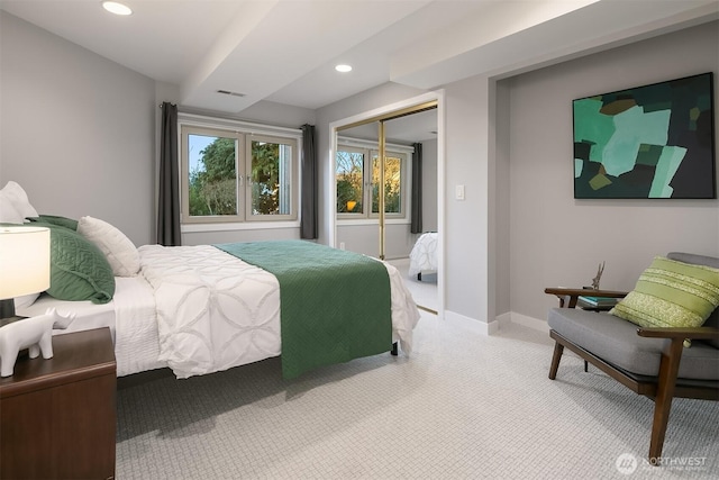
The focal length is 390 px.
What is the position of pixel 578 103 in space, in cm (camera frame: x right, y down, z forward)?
(172, -107, 305)

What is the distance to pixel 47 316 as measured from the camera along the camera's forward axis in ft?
4.38

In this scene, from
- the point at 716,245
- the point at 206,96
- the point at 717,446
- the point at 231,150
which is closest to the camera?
the point at 717,446

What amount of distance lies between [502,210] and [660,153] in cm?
122

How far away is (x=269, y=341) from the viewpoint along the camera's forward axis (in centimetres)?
214

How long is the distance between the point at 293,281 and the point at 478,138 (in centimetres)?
215

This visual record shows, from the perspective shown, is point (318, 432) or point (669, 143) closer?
point (318, 432)

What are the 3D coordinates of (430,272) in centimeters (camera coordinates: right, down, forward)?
(80, 37, 436)

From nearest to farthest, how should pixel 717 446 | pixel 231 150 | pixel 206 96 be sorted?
1. pixel 717 446
2. pixel 206 96
3. pixel 231 150

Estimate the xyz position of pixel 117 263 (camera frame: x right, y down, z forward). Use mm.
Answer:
(-1424, 139, 2277)

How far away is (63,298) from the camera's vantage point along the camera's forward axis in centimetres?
173

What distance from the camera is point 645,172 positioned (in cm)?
270

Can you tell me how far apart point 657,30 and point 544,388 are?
7.70ft

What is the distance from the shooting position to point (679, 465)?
1.69 metres

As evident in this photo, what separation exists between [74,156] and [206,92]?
1327mm

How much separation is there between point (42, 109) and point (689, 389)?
455 cm

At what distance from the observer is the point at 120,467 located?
1670 millimetres

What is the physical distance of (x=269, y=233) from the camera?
5207mm

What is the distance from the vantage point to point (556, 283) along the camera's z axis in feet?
10.9

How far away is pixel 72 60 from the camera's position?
3285 millimetres

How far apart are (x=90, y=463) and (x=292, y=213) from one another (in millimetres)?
4335

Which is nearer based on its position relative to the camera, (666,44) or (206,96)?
(666,44)

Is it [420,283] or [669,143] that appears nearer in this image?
[669,143]
